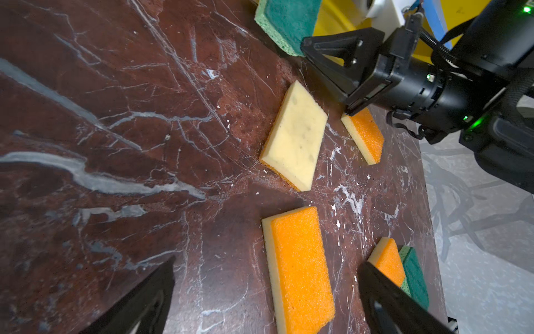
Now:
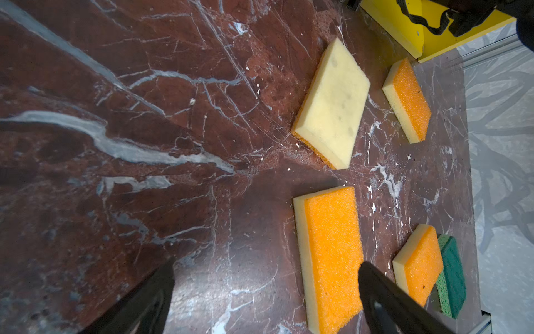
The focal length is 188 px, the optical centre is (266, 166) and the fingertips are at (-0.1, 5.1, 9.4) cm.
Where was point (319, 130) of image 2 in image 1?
[282, 158]
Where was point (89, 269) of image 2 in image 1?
[61, 297]
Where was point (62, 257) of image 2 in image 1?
[34, 287]
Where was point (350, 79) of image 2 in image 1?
[309, 114]
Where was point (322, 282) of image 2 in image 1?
[289, 296]
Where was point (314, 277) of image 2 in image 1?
[282, 292]
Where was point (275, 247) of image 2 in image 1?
[245, 266]
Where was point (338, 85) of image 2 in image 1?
[298, 119]
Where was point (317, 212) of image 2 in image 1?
[283, 231]
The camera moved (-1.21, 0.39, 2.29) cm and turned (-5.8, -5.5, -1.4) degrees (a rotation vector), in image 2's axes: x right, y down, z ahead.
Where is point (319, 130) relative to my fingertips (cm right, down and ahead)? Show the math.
Same point in image 1: (282, 158)
Lens distortion: small
Corrected for the turn = (282, 158) rotated by (5.8, 5.5, 1.4) degrees = (301, 139)
Parallax in x = 301 - 319 = -18 px
Pixels from centre = 301 - 266 = 35 px
Depth = (focal length * move right - pixels from centre * move ahead) / parallax = (188 * (-1.21) - 35 * 2.29) / (-18) = (-227.48 - 80.15) / (-18) = -307.63 / (-18) = 17.1 cm
Right of the camera ~ 4.9 cm
Down from the camera ~ -3.0 cm
Offset = (right, down, depth) - fingertips = (4.9, -3.0, 17.1) - (-0.1, 5.1, 9.4) = (5.0, -8.1, 7.7) cm
Between the fingers? no
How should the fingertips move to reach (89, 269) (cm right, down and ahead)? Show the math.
Same point in image 1: (61, 297)
Lens distortion: small
Corrected for the turn = (61, 297) rotated by (5.8, 5.5, 1.4) degrees = (104, 257)
Parallax in x = 104 - 89 = 15 px
Pixels from centre = 104 - 266 = -162 px
Depth = (focal length * move right - pixels from centre * move ahead) / parallax = (188 * (-1.21) - (-162) * 2.29) / 15 = (-227.48 - (-370.98)) / 15 = 143.5 / 15 = 9.6 cm
Right of the camera ~ -9.0 cm
Down from the camera ~ 4.9 cm
Offset = (right, down, depth) - fingertips = (-9.0, 4.9, 9.6) - (-0.1, 5.1, 9.4) = (-8.9, -0.2, 0.2) cm
Between the fingers? no
